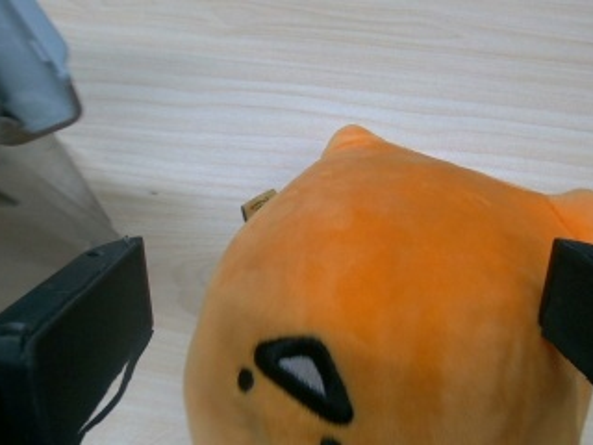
Please report the distance between the lens and the point at (x=162, y=342). Give it in centimeters. Leave out the unit.
20.0
Find the depth of the point at (x=479, y=28). Give it in centimeters. Leave out the unit.
24.9
please estimate depth for the point at (x=78, y=321)
Give it in centimeters. Leave out the unit.
6.3
